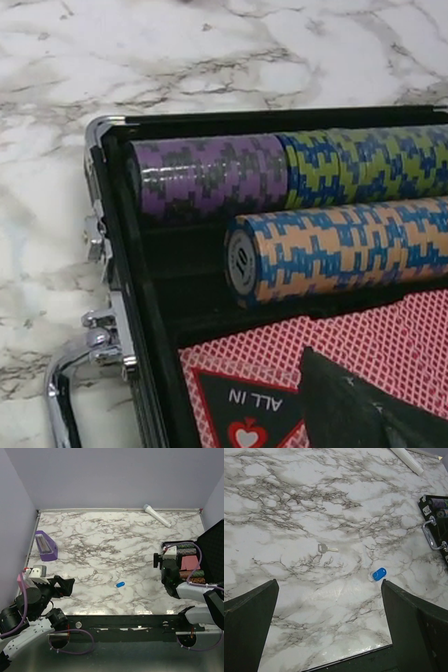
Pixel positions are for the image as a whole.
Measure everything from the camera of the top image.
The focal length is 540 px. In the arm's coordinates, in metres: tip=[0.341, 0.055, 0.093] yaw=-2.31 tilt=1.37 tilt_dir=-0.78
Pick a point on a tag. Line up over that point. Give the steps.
Tag: at (245, 437)
Where the gripper would land: (118, 436)
Offset right in the picture ≈ 0.047 m
Offset up in the picture ≈ -0.004 m
Picture right, in the arm's axes = (cos(yaw), sin(yaw)) = (cos(-2.31), sin(-2.31)) = (-0.674, -0.739)
Picture up, in the arm's axes = (-sin(yaw), cos(yaw)) = (0.739, -0.674)
Move = offset right * picture right + offset up * picture up = 0.047 * (-0.674, -0.739) + (-0.004) * (0.739, -0.674) = (-0.035, -0.032) m
Target = tip + move = (0.341, 0.055) + (-0.035, -0.032) = (0.306, 0.023) m
Distance to move = sqrt((-0.035)^2 + (-0.032)^2) = 0.047 m
Already lined up (within 0.02 m)? 0.047 >= 0.02, so no
